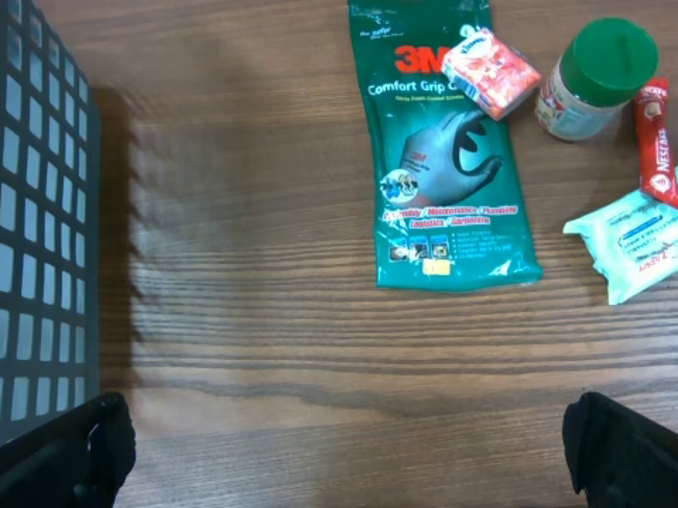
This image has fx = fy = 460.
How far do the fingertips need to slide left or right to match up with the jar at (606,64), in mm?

191 to the right

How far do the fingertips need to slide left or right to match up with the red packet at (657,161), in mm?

251 to the right

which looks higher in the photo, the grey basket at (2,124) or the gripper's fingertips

The grey basket at (2,124)

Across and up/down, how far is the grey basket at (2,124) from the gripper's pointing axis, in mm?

206 to the left, then 24 up

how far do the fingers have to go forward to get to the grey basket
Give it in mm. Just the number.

199

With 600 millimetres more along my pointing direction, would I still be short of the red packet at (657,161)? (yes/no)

No

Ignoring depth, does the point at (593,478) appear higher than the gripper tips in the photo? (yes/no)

No

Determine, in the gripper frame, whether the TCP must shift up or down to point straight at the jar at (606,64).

up

